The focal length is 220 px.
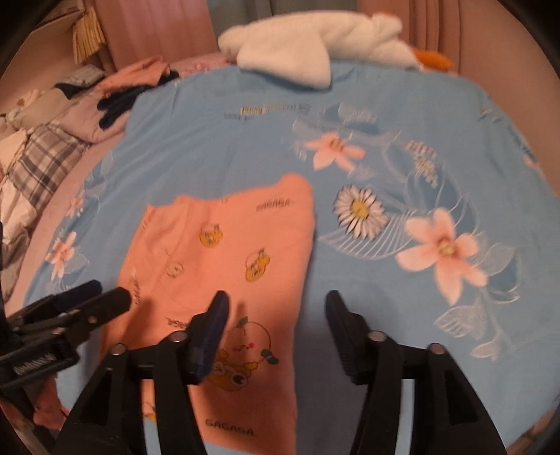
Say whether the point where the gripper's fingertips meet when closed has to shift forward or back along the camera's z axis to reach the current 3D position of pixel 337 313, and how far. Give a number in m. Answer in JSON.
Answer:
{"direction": "back", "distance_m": 0.038}

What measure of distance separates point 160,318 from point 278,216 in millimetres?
129

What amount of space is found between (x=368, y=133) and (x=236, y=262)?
281mm

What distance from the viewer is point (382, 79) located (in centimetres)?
35.4

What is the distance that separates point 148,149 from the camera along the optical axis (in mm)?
383

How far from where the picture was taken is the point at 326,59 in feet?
1.115

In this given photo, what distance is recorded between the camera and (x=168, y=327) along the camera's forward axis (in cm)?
14.6

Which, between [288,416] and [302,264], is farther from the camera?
[302,264]

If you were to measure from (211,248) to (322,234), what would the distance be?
10.5 centimetres

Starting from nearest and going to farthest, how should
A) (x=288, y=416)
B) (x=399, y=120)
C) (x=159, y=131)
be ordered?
(x=288, y=416), (x=399, y=120), (x=159, y=131)

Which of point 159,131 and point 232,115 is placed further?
point 159,131

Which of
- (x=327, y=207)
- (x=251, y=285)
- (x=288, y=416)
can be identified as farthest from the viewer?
(x=327, y=207)

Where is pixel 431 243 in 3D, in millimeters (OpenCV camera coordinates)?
(150, 2, 176)

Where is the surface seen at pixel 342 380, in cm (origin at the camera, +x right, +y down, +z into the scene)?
(4.6, 10.2, 12.8)

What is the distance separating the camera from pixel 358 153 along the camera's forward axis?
26.7 cm

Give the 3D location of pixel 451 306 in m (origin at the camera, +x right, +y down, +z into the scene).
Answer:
(0.152, 0.058, 0.140)

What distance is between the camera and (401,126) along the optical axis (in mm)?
287

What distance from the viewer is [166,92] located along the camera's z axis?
0.458 m

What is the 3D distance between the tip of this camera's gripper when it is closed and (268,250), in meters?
0.042

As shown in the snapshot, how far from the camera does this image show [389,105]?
0.318 m

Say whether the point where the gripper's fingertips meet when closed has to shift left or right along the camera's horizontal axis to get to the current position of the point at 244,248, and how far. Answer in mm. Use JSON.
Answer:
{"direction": "left", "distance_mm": 29}

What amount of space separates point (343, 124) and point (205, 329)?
353 millimetres

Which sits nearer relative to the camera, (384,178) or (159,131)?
(384,178)

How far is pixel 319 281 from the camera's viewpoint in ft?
0.588

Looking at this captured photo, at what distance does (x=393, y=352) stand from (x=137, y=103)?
2.620 feet

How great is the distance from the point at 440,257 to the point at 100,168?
702mm

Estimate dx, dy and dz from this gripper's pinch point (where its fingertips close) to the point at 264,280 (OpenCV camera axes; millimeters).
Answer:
(-11, -10, 12)
